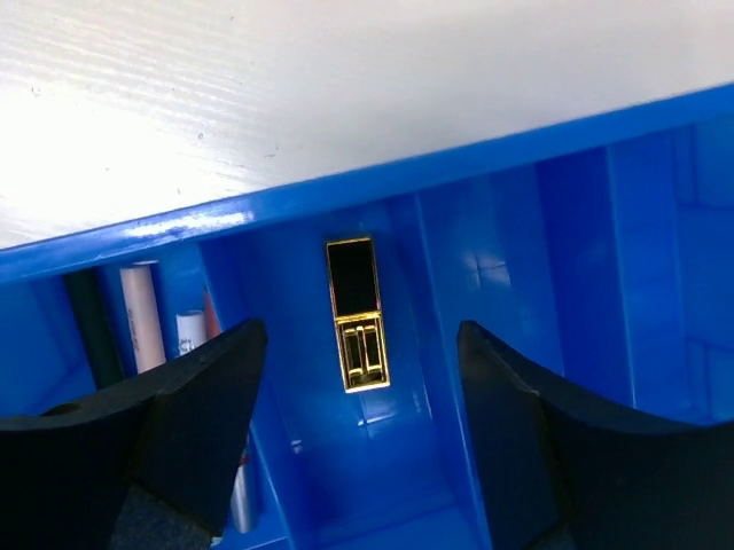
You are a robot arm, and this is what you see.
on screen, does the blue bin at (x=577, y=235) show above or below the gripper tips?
Above.
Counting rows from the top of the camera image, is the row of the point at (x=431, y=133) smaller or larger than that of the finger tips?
Smaller.
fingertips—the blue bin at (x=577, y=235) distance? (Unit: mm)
129 millimetres.
